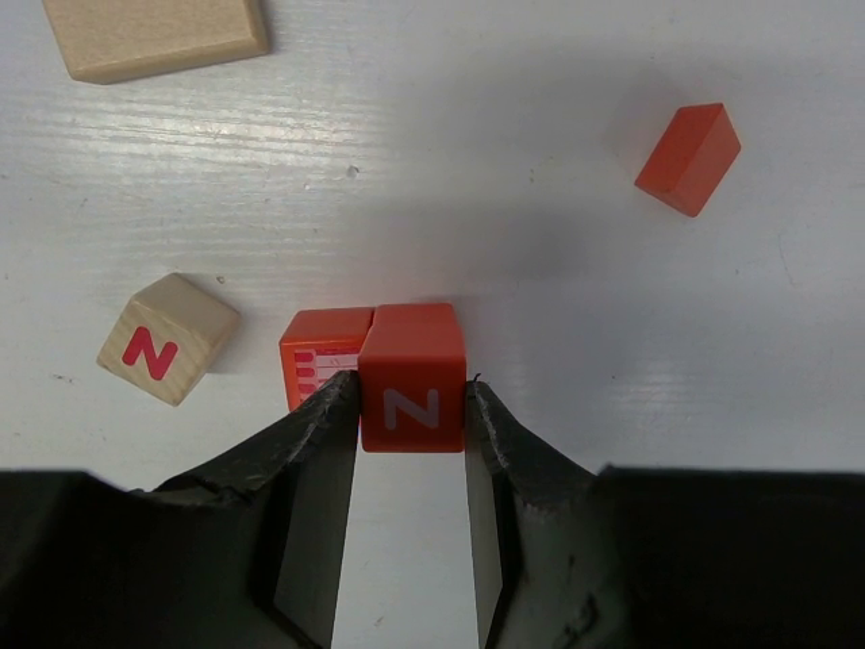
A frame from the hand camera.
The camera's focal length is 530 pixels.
1. Once the picture is given a quarter turn to the right, is the red block at (412, 354) positioned lower or higher than the tan block at (172, 330)?
A. higher B. lower
B
2. With x set to the red block at (412, 354)'s center column, would img[:, x:] contain the tan block at (172, 330)'s center?
A. yes B. no
B
